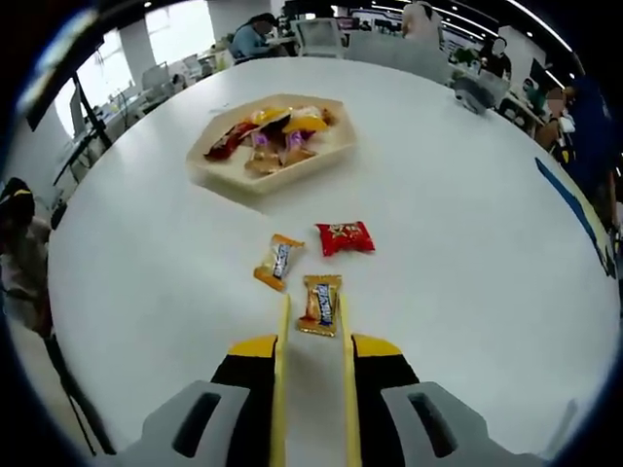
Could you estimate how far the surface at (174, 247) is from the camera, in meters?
0.170 m
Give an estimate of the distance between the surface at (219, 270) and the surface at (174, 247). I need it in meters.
0.063 m
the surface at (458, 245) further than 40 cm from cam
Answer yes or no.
No
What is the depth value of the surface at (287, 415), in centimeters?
10.2 cm
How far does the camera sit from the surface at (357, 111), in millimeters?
295 mm
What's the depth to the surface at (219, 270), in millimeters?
158 mm
